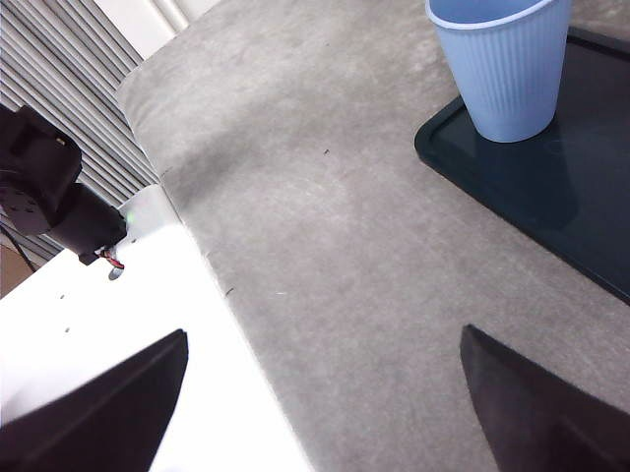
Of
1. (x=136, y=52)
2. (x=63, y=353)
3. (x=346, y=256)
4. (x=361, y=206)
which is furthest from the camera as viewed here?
(x=136, y=52)

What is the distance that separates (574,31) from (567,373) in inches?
10.87

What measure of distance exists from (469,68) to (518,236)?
0.363ft

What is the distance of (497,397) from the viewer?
0.100 meters

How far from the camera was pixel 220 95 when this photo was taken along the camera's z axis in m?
0.567

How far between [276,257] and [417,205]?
0.401ft

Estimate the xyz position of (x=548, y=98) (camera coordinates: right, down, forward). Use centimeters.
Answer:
(15.0, -9.0, 29.6)

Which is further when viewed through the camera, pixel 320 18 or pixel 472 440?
pixel 320 18

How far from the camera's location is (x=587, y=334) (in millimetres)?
238

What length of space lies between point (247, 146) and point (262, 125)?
1.19 inches

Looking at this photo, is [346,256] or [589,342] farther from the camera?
[346,256]

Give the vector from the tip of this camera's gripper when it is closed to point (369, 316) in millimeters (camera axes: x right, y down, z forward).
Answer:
(31, 26, 177)

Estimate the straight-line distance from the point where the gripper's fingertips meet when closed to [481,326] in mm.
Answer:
171

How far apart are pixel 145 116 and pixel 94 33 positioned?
731mm

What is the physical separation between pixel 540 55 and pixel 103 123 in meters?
1.324

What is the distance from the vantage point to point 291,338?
0.317 metres

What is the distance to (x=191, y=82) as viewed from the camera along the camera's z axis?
24.66 inches

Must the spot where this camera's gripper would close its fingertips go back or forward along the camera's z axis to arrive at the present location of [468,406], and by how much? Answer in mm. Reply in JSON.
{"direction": "forward", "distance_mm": 121}

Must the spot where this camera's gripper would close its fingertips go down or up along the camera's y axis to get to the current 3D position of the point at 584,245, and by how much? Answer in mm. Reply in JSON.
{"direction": "up", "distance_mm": 23}

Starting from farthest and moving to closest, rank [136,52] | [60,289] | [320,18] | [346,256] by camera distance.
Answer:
[136,52], [320,18], [60,289], [346,256]

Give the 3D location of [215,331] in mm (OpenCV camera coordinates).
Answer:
(-85, 77, 351)

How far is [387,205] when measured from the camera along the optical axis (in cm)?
34.7

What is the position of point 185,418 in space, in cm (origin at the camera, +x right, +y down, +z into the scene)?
(-9.8, 13.1, 31.7)

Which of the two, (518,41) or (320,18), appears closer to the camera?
(518,41)

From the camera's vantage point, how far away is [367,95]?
43.5 centimetres

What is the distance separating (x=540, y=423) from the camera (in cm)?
8.4

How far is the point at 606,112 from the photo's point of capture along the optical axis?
305mm
